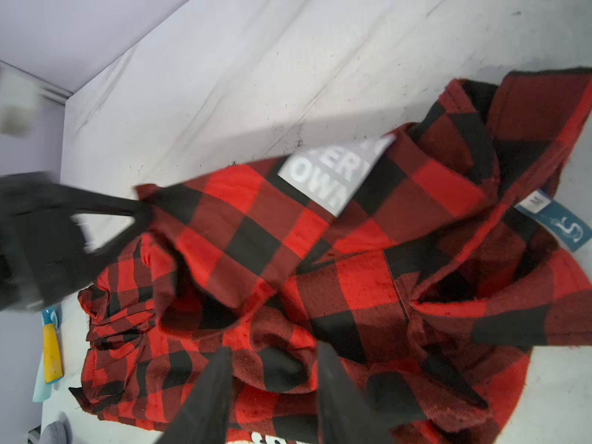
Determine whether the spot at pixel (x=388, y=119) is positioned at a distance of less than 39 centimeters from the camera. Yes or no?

Yes.

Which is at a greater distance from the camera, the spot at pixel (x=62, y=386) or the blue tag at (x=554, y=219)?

The farther one is the spot at pixel (x=62, y=386).

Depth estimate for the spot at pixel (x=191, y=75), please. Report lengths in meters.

Depth: 0.346 meters.

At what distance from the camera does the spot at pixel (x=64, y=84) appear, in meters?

I'd say 0.535 meters.

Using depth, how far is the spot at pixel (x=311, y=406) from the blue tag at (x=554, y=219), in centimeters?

Straight line: 19.8 centimeters.

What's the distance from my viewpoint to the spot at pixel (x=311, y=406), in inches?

I'd say 7.7 inches.

